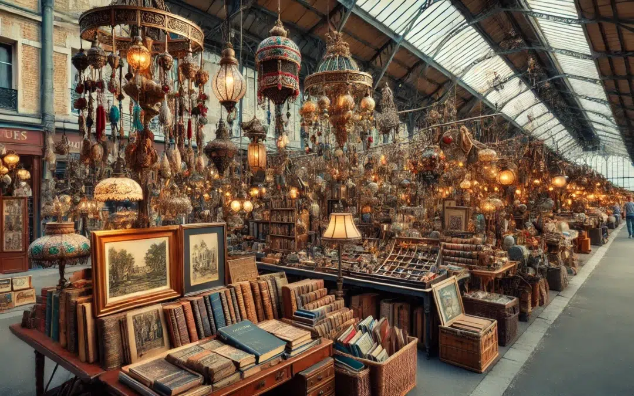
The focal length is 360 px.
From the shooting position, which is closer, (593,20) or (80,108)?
(80,108)

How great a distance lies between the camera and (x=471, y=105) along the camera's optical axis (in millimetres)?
18703

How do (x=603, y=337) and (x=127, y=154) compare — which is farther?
(x=603, y=337)

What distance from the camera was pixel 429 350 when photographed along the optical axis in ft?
13.5

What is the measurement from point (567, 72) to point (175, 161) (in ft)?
53.5

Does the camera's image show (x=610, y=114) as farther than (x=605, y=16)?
Yes

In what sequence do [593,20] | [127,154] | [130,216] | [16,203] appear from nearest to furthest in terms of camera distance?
[127,154], [130,216], [593,20], [16,203]

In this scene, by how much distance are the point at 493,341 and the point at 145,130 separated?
13.5 feet

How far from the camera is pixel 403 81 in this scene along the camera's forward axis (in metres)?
15.1

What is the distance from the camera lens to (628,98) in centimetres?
1261

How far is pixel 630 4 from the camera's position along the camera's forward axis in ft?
19.9

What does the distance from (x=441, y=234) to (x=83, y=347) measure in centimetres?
605

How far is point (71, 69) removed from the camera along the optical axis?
9648mm

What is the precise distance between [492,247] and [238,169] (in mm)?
6822

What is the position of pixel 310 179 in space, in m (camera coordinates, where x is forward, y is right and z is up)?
(9.06, -0.16, 0.48)

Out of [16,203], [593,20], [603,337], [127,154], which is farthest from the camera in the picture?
[16,203]

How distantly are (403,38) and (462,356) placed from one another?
10412 mm

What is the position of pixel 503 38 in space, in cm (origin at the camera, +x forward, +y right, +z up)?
(1313, 687, 588)

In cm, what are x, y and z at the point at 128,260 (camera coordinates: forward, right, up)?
(234, -124, -41)

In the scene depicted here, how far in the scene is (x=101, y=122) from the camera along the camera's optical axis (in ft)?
12.5

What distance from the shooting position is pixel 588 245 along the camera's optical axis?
11898mm

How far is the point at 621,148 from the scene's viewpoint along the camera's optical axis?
30328 mm

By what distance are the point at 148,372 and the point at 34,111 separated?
9.69 metres
